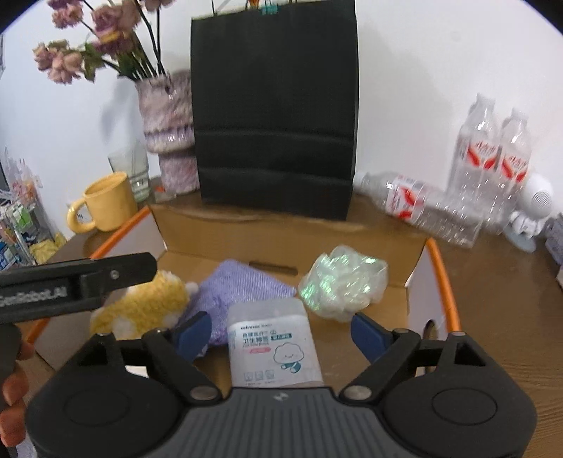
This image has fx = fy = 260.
- quick check: the surface at <426, 292> or the surface at <217, 249> closer to cam?
- The surface at <426, 292>.
- The surface at <252, 319> to the surface at <109, 80>, how far? Report lengths in centimeters.
- Roughly 75.4 cm.
- Between the surface at <265, 222> and the surface at <348, 362>, what's the distance? Report lengths in centimeters.
- Roughly 16.1 cm.
